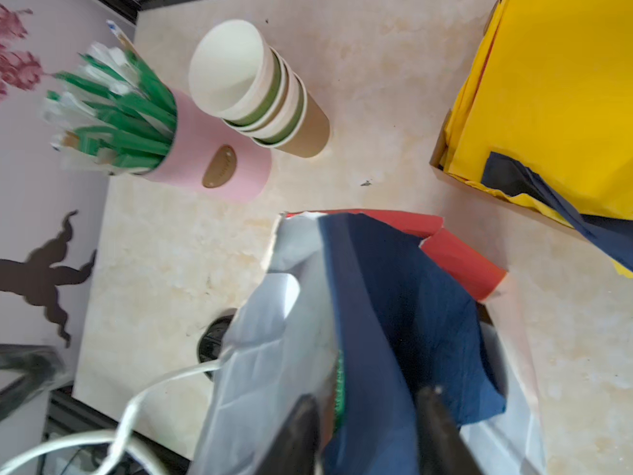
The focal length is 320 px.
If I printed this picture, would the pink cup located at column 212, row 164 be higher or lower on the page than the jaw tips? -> Higher.
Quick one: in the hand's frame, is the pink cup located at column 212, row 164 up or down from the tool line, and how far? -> Down: 3.1 cm.
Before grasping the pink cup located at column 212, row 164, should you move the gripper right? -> No
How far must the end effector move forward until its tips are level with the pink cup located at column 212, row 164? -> Approx. 32.4 cm.
